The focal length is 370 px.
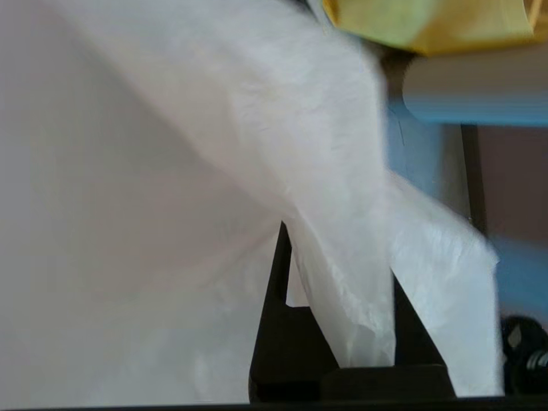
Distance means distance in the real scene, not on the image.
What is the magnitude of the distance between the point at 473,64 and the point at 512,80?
7.2 centimetres

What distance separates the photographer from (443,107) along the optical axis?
0.649 meters

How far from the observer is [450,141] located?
3.583ft

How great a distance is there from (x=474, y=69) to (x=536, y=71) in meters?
0.092

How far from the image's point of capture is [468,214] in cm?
114.0

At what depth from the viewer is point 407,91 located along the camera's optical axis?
704mm

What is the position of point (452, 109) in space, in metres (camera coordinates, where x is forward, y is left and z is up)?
(0.634, -0.311, 0.167)

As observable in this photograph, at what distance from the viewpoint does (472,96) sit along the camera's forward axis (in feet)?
1.932

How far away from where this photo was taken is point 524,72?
521 mm

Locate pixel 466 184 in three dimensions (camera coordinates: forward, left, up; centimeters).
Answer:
(112.8, -59.8, 6.7)

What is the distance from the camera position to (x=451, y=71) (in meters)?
0.613

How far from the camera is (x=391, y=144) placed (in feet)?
3.106

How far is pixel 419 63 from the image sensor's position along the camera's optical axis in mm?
671

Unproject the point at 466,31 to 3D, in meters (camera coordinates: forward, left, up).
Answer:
(0.551, -0.292, 0.265)
